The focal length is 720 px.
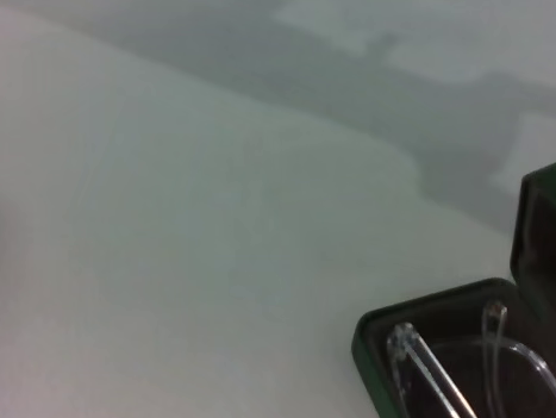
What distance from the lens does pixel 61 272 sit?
0.899 feet

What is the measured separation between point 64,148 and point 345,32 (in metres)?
0.17

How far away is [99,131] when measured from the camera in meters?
0.33

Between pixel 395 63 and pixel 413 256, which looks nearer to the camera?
pixel 413 256

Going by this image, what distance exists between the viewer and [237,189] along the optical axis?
1.010 ft

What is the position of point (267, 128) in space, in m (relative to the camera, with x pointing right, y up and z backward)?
(-0.005, 0.038, -0.335)

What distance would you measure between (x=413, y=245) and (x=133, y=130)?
0.445 ft

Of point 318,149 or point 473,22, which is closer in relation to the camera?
point 318,149

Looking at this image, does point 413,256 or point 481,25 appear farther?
point 481,25

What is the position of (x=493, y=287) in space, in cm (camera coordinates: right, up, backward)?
(7.9, -2.9, -26.5)

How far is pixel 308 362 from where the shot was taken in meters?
0.26

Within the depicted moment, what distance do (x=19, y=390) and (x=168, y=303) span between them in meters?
0.06

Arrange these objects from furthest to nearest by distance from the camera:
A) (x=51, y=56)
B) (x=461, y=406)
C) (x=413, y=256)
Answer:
(x=51, y=56)
(x=413, y=256)
(x=461, y=406)

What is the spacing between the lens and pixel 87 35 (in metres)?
0.38

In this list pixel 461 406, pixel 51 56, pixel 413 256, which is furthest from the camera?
pixel 51 56

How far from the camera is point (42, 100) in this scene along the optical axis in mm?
338

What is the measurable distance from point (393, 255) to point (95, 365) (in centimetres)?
12.1

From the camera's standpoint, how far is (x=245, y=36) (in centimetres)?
38.3

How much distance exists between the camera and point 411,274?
0.28 m

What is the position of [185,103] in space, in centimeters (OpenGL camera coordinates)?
(-4.4, 5.1, -34.4)

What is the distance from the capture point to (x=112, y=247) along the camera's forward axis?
0.28 meters

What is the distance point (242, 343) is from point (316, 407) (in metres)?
0.04

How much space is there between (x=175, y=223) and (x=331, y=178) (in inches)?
2.83
